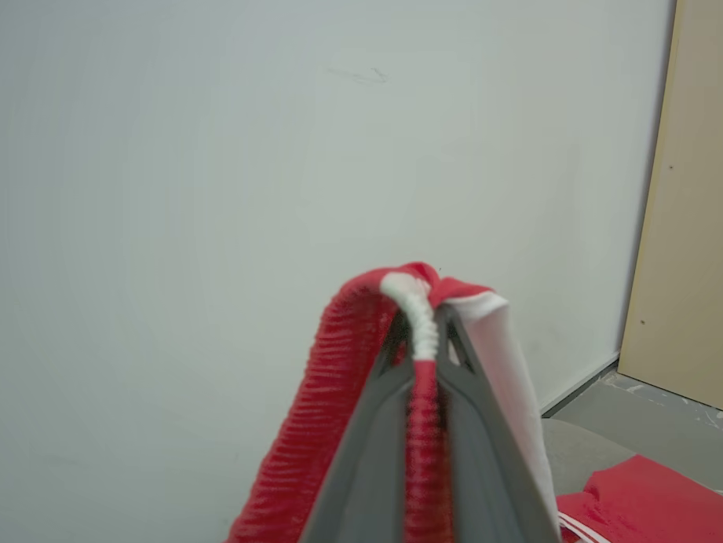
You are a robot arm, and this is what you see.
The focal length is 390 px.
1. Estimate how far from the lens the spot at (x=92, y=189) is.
0.372 m
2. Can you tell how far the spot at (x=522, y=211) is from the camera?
0.723 m
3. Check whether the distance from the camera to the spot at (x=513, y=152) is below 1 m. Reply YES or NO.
YES
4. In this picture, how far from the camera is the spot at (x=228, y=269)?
0.456 m
